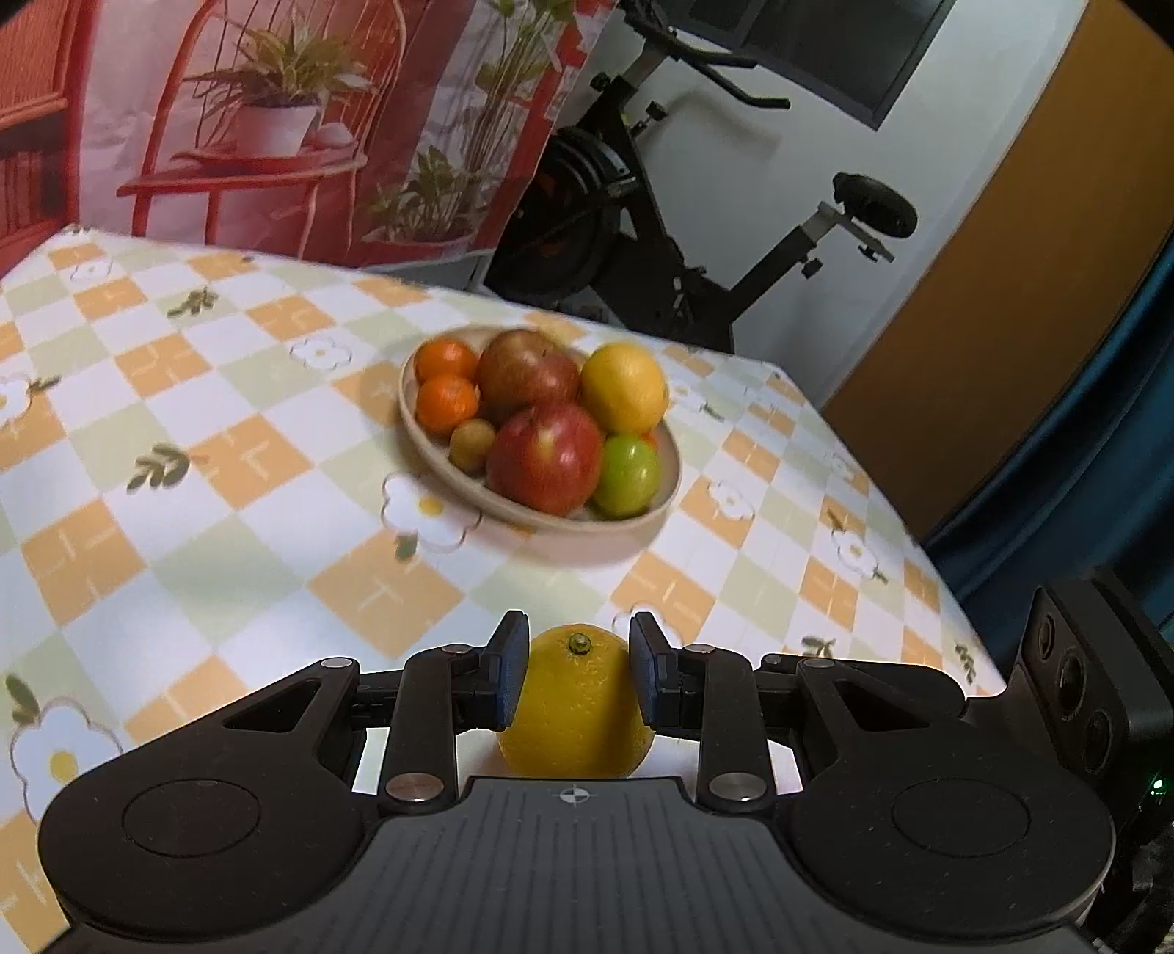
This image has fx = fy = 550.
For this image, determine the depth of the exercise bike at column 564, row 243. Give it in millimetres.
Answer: 1316 millimetres
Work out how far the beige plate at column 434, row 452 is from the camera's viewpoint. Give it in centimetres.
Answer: 28.6 centimetres
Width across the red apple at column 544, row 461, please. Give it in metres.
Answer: 0.060 metres
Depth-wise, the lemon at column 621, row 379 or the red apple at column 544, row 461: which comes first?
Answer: The red apple
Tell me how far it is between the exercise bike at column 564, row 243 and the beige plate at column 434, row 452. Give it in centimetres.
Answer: 121.4 centimetres
